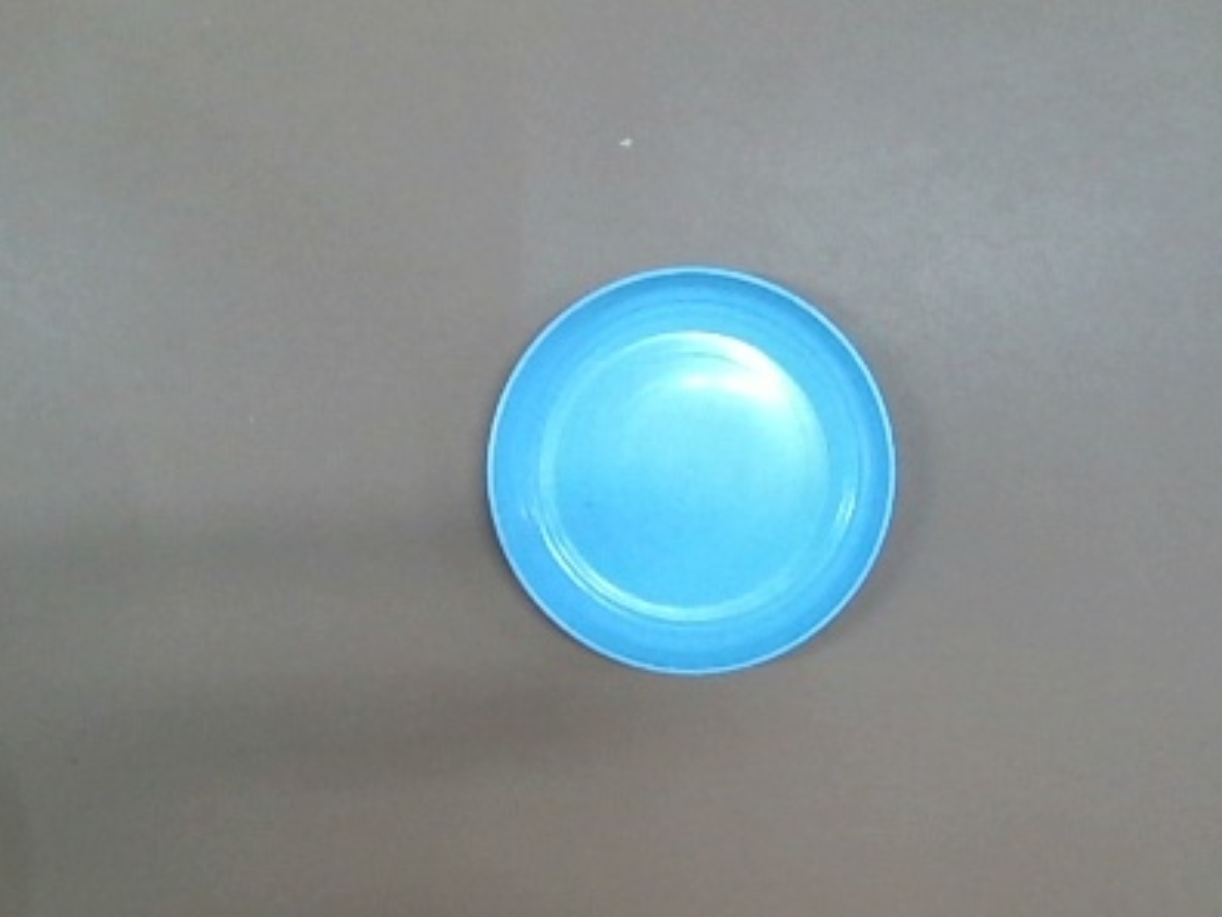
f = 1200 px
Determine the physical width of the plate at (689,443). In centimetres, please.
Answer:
20 cm
